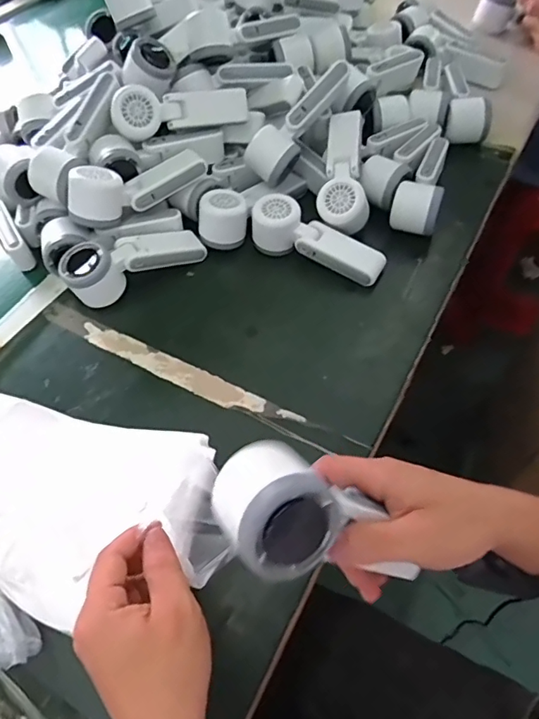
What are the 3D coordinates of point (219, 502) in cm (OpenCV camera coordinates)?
(-2.8, 8.1, 28.5)

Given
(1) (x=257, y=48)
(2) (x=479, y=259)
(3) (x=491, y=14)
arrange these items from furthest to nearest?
1. (2) (x=479, y=259)
2. (3) (x=491, y=14)
3. (1) (x=257, y=48)

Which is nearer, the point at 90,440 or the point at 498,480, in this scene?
the point at 90,440

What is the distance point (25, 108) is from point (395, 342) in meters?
0.593

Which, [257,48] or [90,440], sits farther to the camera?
[257,48]

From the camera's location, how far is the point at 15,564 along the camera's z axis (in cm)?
38.1

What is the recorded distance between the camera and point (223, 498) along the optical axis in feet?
0.936

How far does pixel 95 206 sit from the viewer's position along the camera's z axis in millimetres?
570

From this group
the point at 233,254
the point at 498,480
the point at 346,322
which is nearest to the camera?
the point at 346,322

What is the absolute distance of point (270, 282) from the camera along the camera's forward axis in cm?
61.3

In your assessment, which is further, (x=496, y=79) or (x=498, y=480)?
(x=498, y=480)

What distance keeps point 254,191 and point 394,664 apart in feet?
1.856

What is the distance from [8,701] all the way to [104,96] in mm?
618

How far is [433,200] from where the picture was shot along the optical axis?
612mm

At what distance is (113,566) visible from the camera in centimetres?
30.4

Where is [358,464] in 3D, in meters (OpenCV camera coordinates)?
(0.058, 0.069, 0.329)

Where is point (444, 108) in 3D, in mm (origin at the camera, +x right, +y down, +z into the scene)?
(246, -352, 709)

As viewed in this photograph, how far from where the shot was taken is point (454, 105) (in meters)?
0.701

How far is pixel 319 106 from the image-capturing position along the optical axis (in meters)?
0.642

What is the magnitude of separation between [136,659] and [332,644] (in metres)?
0.290

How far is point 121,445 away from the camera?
44.3cm

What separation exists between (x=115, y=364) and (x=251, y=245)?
226 millimetres

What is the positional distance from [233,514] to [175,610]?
2.69 inches
